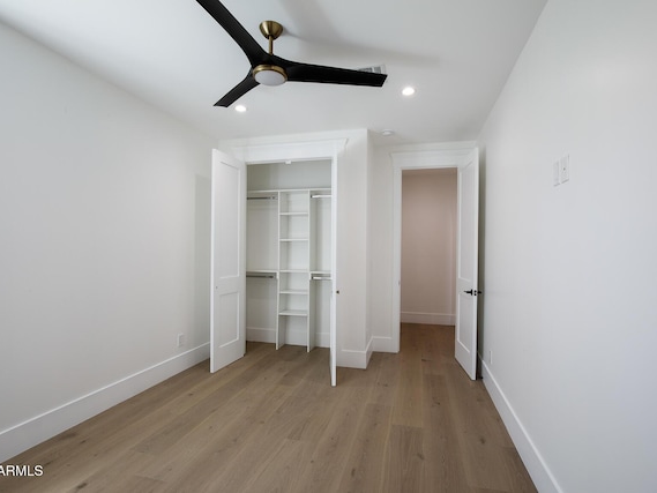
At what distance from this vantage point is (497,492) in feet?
5.40

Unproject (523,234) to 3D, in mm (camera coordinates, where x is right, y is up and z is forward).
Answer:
(1261, 76, 2013)

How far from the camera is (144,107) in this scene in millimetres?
2854

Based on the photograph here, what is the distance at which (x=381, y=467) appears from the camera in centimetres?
186

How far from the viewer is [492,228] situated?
284 cm

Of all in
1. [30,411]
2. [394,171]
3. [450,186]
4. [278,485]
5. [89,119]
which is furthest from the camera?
[450,186]

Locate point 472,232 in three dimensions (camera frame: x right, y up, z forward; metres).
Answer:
(1.49, 0.14, 3.22)

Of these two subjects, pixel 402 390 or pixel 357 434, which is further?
pixel 402 390

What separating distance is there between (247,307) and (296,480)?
289 cm

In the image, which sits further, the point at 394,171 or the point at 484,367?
the point at 394,171

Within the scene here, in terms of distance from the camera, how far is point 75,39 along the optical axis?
200 centimetres

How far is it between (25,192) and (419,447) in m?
3.03

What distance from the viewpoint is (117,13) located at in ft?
5.76

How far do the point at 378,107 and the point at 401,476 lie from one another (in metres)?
2.81

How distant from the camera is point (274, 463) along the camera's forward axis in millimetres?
1884

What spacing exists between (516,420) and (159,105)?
3.85 metres

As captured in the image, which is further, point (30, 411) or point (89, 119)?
point (89, 119)

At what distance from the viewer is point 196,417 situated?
7.88ft

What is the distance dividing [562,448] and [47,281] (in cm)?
311

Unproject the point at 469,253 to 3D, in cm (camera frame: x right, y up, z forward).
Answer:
(150, -7, 333)

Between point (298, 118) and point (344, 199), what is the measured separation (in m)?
0.96

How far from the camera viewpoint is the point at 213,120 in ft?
10.7

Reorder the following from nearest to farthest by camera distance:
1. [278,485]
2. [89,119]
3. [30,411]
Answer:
1. [278,485]
2. [30,411]
3. [89,119]
